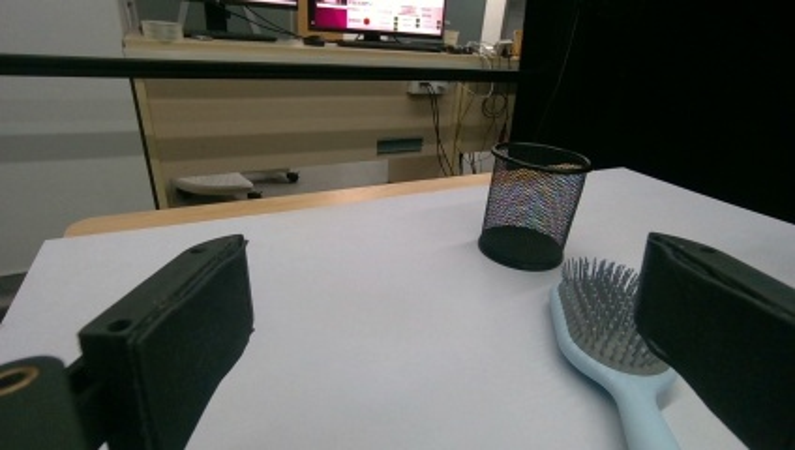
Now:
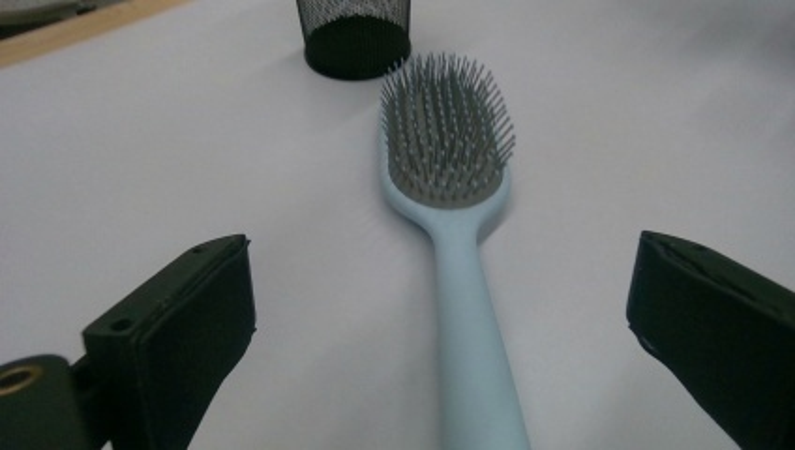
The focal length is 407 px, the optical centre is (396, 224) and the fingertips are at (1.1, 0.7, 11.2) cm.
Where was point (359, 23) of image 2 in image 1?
[525, 232]
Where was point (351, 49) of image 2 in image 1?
[521, 247]
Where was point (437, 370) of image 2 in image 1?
out of view
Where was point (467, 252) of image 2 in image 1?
[651, 410]
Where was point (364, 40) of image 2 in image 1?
[528, 244]
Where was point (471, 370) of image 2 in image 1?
out of view
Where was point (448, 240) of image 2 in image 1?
[631, 396]
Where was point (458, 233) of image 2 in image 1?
[639, 393]
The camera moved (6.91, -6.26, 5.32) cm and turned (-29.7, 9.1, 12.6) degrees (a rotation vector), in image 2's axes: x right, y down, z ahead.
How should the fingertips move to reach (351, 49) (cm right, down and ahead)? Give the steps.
Match in image 1: (521, 247)
Lens distortion: small
Corrected for the turn = (521, 247) rotated by (29.7, -9.1, -12.6) degrees = (441, 1)
Shift in x = 441 − 351 = 90 px
Pixels from centre = 441 − 396 = 45 px
Depth = (focal length × move right − pixels from centre × move ahead) / shift = (407 × 6.91 − 45 × 5.32) / 90 = (2812.37 − 239.4) / 90 = 2572.97 / 90 = 28.6 cm
Right of the camera = (x − centre x) × depth / focal length = (351 − 396) × 28.6 / 407 = -3.2 cm
Down from the camera = (y − centre y) × depth / focal length = (49 − 224) × 28.6 / 407 = -12.3 cm
From the fingertips = (right, down, depth) − fingertips = (-3.2, -12.3, 28.6) − (1.1, 0.7, 11.2) = (-4.3, -13.0, 17.4) cm
Would closing now pinch that exact spot? no
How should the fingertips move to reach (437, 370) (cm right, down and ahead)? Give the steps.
Match in image 1: out of view, so can't triangulate
Depth ≈ 17.0 cm
Right of the camera = (x − centre x) × depth / focal length = (437 − 396) × 17.0 / 407 = 1.7 cm
Down from the camera = (y − centre y) × depth / focal length = (370 − 224) × 17.0 / 407 = 6.1 cm
From the fingertips = (right, down, depth) − fingertips = (1.7, 6.1, 17.0) − (1.1, 0.7, 11.2) = (0.6, 5.4, 5.8) cm
Would closing now pinch that exact spot? no
